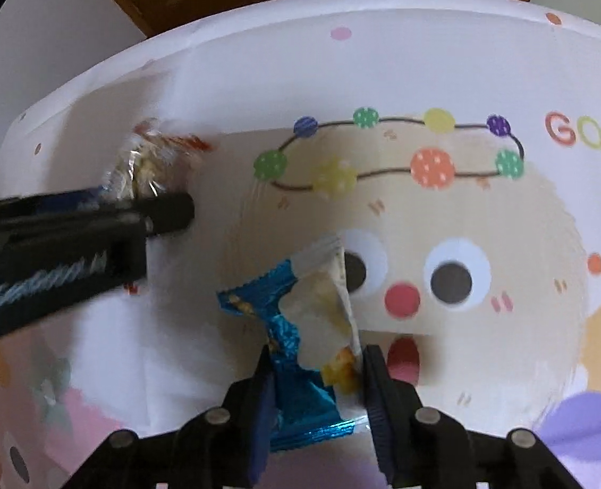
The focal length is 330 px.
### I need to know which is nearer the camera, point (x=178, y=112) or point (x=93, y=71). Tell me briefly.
Should be point (x=178, y=112).

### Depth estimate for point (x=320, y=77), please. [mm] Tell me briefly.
Estimated at 159 millimetres.

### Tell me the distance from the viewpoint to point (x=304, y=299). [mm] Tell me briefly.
Looks like 115 millimetres.

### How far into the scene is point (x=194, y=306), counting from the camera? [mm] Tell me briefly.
Maybe 150 millimetres.

